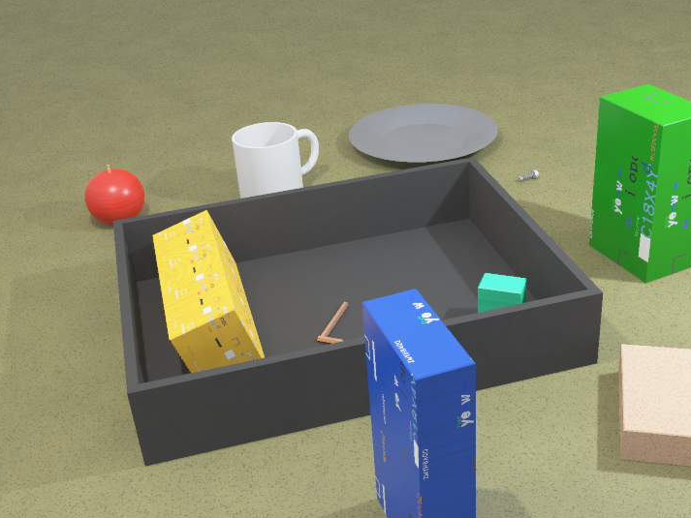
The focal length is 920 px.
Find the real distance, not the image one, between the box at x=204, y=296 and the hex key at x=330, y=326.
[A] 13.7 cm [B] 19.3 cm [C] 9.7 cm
A
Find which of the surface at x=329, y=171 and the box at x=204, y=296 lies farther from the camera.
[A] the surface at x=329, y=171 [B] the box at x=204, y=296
A
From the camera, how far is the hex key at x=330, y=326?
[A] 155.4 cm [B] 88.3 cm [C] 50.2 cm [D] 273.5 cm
B
